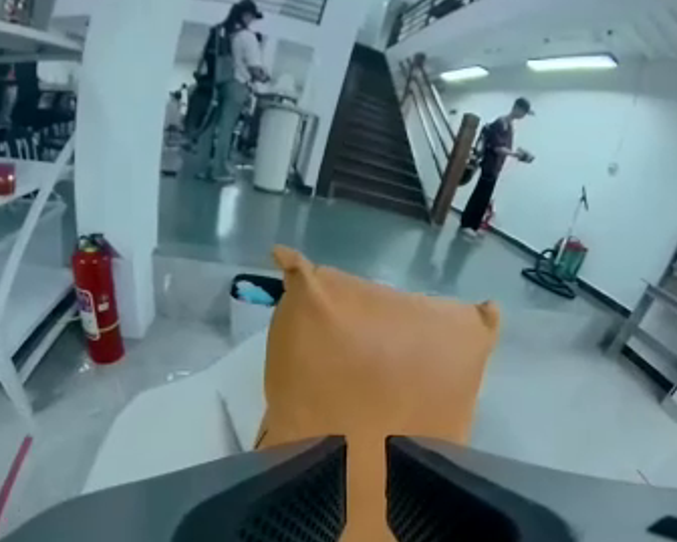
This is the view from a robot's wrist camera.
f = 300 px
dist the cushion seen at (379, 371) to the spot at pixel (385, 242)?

1.79 m

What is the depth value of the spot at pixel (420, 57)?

4.31 m

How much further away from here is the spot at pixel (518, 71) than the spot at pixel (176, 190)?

1.65 m

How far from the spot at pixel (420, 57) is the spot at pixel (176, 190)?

4.42 m

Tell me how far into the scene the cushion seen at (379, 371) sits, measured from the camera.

0.34 m

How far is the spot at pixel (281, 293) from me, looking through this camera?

1.23 m

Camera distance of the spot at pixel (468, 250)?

2.57 m

